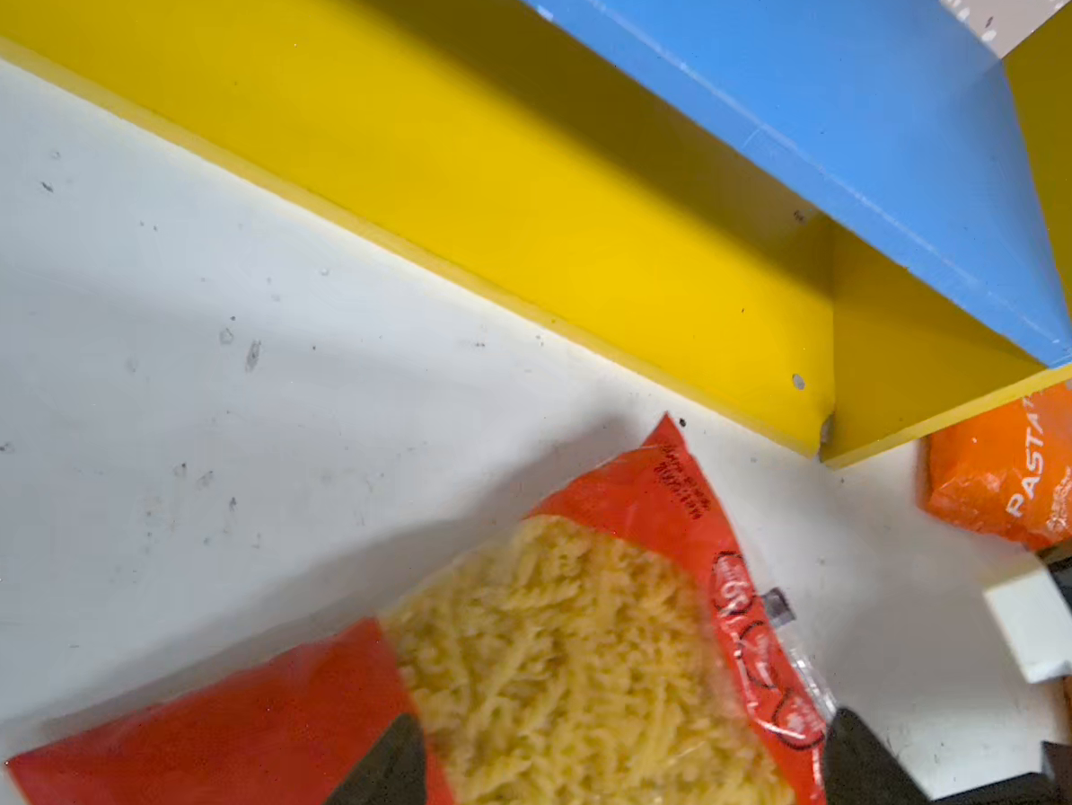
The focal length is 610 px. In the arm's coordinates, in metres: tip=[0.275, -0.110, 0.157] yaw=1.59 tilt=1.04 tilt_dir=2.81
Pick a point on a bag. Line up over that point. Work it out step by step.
Bag: pixel (556, 705)
Spot straight below the gripper: (436, 738)
Gap right in the image ~ 0.035 m
Gap up in the image ~ 0.007 m
Image right, in the arm's axes = (cos(yaw), sin(yaw)) = (cos(1.59), sin(1.59)) = (-0.019, 1.000)
Image up, in the arm's axes = (-sin(yaw), cos(yaw)) = (-1.000, -0.019)
Move = gap right * image right + gap up * image up = 0.035 * (-0.019, 1.000) + 0.007 * (-1.000, -0.019) = (-0.008, 0.035) m
Target = tip + move = (0.275, -0.110) + (-0.008, 0.035) = (0.267, -0.075) m
Distance to move = sqrt((-0.008)**2 + 0.035**2) = 0.036 m
Already lined up (within 0.02 m)? 0.036 >= 0.02, so no
